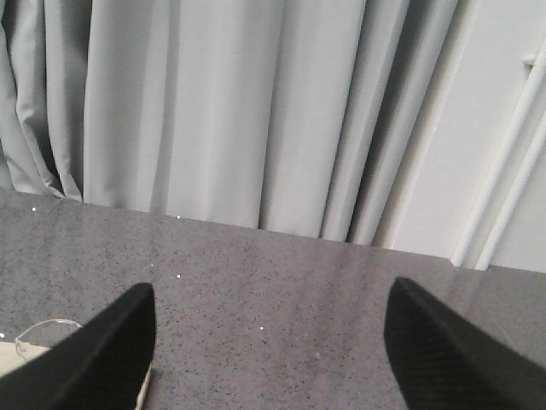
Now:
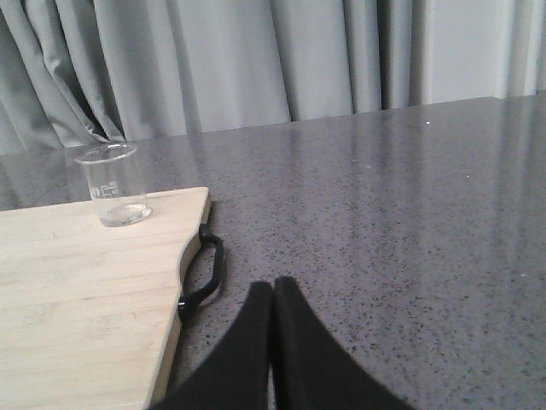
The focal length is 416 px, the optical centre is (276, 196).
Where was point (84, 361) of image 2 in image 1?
out of view
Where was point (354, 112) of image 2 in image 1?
[320, 236]
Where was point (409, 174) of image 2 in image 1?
[352, 384]
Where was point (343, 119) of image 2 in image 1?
[307, 242]
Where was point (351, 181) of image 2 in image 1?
[296, 377]
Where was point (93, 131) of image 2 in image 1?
[50, 185]
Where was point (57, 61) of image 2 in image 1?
[31, 110]
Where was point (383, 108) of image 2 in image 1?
[347, 240]
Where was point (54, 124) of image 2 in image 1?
[9, 163]
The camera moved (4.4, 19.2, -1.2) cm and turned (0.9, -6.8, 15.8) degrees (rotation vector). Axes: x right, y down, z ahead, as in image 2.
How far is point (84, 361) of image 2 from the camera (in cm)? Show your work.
In image 1: out of view, so can't triangulate
Estimated depth ≈ 21.5 cm
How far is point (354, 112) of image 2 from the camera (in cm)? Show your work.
In image 1: (320, 236)
Lens distortion: small
With the camera's turn undone = (320, 236) rotated by (-0.9, 6.8, -15.8) degrees = (381, 223)
Parallax in y = 223 - 112 = 111 px
Pixels from centre = 223 - 196 = 27 px
Depth = (focal length · move down - pixels from centre · move ahead) / parallax = (416 · 19.2 - 27 · (-1.2)) / 111 = (7987.2 - (-32.4)) / 111 = 8019.6 / 111 = 72.2 cm
